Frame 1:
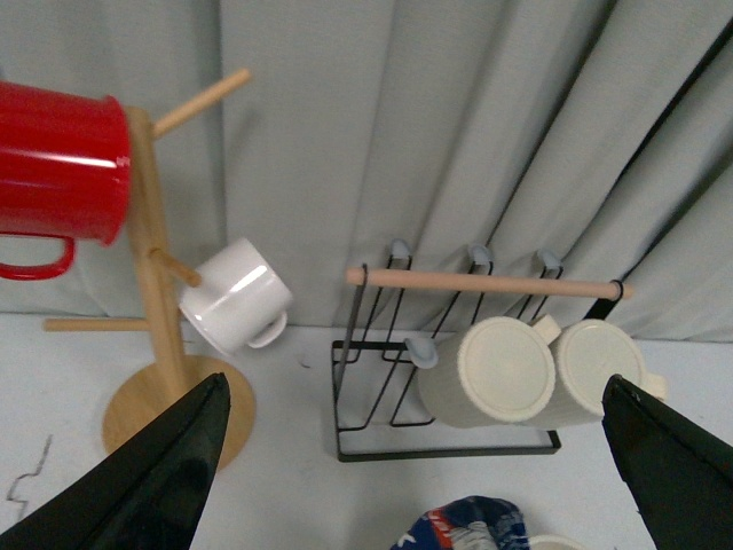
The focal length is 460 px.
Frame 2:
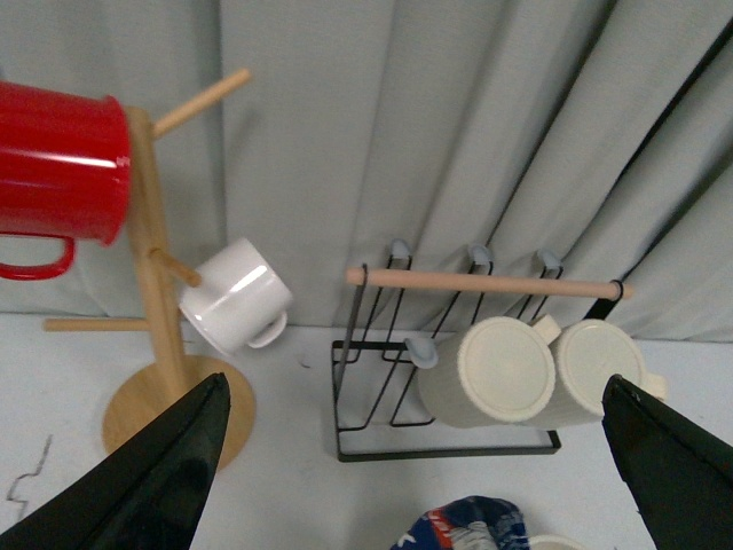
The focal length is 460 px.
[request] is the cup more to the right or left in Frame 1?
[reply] Left
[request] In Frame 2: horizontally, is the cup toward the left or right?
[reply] Left
